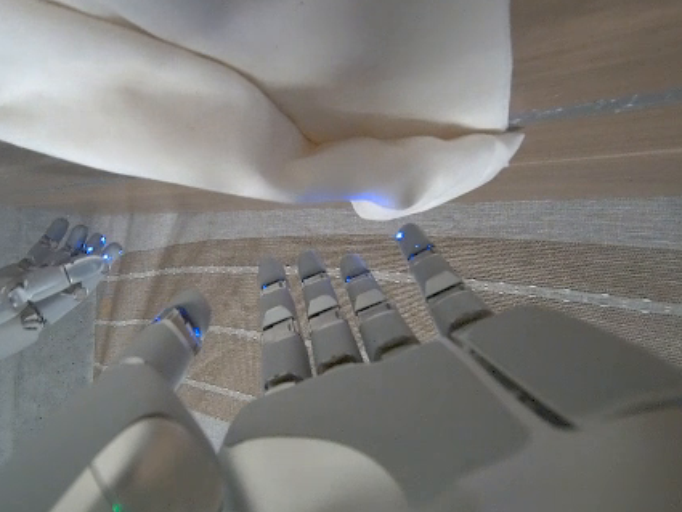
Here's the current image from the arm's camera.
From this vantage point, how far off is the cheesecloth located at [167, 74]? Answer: 129mm, roughly.
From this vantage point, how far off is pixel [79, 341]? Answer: 842mm, roughly.
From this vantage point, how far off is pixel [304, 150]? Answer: 199mm, roughly.
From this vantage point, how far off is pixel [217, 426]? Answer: 645mm, roughly.
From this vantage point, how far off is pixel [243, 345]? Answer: 627mm, roughly.
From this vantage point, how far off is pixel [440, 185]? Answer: 220mm, roughly.
